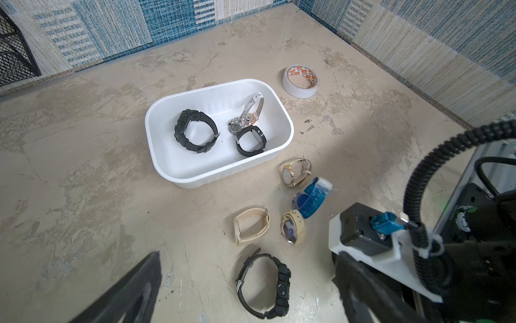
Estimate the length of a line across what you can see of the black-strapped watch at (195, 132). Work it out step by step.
True size ≈ 7.7 cm
Opposite edges: (187, 148), (205, 114)
Apparent size = √((205 − 187)² + (148 − 114)²) = 38 px
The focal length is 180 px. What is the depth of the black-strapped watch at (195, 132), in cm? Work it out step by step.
Depth = focal length × true size / apparent size = 180 × 7.7 / 38 = 36.5 cm
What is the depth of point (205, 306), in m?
0.250
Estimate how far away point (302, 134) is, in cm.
39.9
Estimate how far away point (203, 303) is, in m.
0.251
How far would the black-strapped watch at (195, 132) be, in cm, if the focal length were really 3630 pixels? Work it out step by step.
Depth = focal length × true size / apparent size = 3630 × 7.7 / 38 = 735.6 cm
